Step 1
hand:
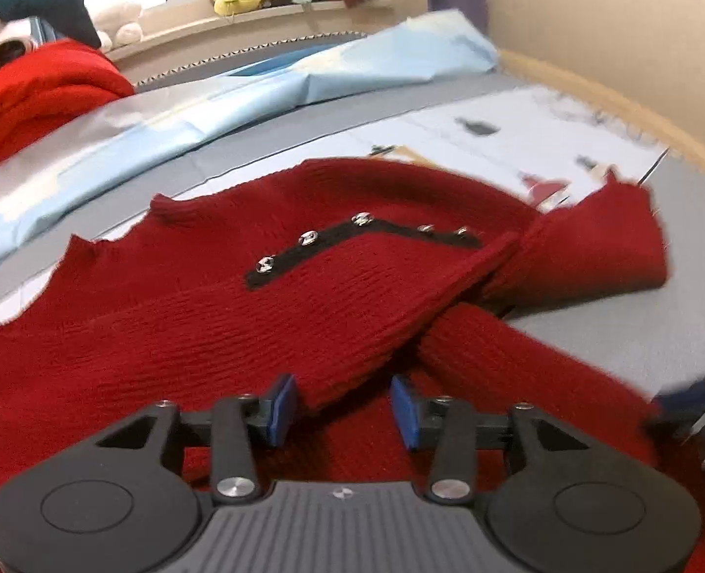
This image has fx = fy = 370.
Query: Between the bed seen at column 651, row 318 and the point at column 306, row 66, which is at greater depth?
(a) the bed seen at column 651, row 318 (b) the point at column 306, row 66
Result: b
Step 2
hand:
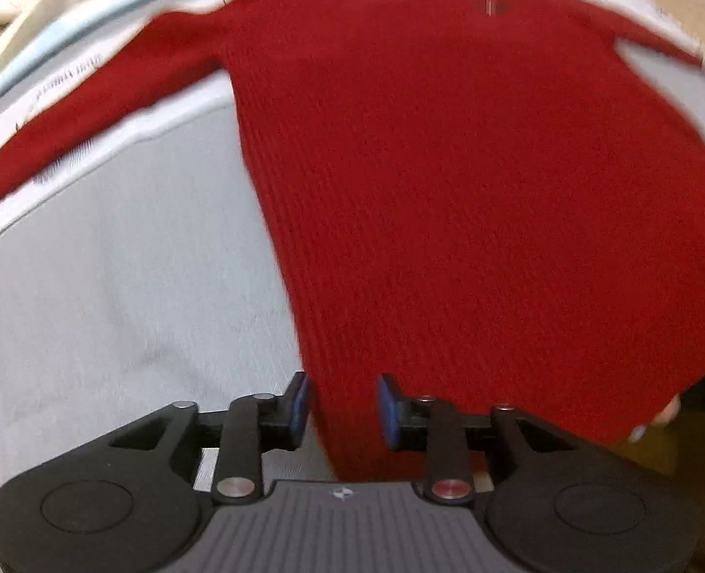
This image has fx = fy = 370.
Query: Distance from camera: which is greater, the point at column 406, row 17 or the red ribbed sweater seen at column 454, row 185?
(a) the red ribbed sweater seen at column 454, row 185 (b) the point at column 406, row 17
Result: b
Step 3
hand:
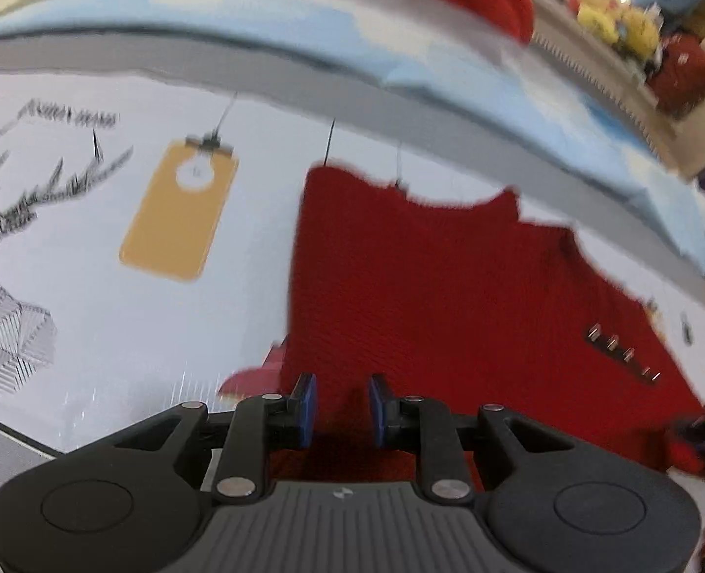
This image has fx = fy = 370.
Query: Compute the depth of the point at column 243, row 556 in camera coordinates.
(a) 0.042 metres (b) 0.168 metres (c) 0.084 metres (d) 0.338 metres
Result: a
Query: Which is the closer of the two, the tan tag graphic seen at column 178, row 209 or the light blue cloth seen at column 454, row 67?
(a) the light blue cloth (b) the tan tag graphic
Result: b
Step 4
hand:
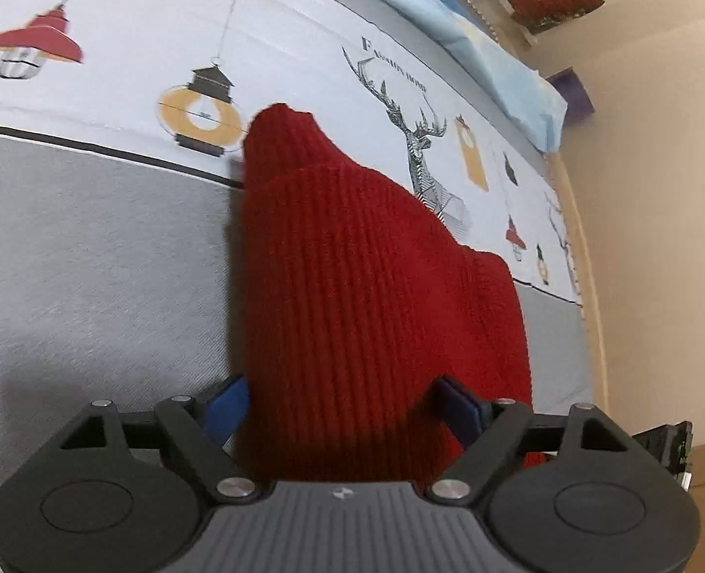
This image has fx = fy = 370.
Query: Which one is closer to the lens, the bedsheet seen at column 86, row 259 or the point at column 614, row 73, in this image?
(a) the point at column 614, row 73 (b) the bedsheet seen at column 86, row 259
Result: b
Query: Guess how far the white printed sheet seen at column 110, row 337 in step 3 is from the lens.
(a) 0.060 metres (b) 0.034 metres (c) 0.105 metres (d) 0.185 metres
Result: d
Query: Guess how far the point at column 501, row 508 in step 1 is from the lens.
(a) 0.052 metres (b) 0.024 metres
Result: a
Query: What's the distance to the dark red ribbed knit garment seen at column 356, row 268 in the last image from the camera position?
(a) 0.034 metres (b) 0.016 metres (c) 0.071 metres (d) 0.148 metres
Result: d
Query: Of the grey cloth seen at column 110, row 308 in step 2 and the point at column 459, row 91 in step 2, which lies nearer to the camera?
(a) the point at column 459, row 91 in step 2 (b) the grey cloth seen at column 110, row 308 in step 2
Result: b
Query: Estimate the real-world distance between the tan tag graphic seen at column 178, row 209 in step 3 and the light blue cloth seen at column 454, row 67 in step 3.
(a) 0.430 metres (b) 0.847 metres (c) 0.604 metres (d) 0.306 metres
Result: a
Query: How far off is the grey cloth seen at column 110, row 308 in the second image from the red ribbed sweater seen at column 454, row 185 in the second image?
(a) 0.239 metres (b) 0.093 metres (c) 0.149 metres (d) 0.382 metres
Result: a
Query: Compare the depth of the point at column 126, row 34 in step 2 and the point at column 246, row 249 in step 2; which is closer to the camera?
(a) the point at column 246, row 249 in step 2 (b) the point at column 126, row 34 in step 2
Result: a
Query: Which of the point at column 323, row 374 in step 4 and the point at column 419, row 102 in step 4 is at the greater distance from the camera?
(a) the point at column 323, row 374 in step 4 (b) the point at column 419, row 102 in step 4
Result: b
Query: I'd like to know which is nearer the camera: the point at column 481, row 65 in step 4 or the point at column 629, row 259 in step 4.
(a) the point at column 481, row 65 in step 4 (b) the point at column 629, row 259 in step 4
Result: a
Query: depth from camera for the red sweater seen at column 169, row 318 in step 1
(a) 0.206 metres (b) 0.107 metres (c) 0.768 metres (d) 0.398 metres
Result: a
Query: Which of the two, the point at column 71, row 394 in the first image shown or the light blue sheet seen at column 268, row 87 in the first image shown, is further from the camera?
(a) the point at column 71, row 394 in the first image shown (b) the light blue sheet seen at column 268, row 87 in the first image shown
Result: b
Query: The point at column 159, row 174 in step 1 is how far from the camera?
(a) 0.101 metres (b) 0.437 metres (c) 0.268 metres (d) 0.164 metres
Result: b
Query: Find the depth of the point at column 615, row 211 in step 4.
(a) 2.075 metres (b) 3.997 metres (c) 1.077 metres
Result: c
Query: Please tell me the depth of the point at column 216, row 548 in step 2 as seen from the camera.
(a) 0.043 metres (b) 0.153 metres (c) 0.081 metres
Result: a
